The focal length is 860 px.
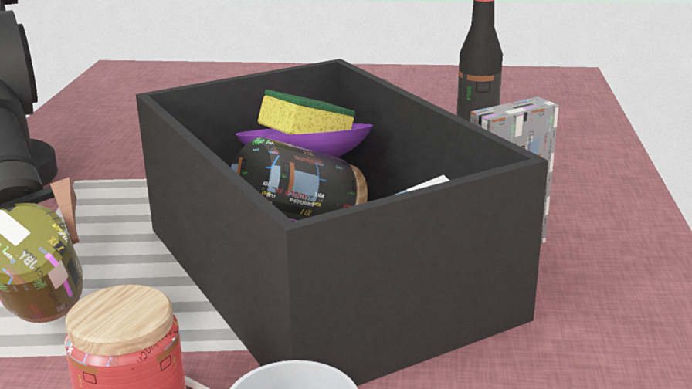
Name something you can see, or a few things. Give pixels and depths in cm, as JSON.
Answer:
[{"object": "jar", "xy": [124, 340], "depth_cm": 60.8}, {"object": "sponge", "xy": [303, 114], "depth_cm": 89.0}]

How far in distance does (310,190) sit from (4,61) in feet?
1.021

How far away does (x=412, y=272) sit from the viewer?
0.731 metres

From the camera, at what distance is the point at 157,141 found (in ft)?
2.992

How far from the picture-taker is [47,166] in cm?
113.8

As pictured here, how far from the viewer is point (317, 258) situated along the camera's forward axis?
26.56 inches

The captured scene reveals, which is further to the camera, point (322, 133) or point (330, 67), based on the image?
point (330, 67)

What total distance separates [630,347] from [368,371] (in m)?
0.249

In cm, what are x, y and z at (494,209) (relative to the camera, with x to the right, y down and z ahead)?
(13.1, 1.3, 75.3)

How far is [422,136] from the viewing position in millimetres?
917

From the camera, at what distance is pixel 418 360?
2.545ft

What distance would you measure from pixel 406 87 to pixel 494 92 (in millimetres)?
328

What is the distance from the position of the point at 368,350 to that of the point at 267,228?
0.147 meters

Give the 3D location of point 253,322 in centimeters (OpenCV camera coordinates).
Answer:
(-8.3, 11.4, 76.6)

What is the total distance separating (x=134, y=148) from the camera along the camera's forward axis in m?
1.258

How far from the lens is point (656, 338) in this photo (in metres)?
0.807

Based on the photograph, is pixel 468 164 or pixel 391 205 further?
pixel 468 164

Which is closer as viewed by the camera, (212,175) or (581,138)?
(212,175)
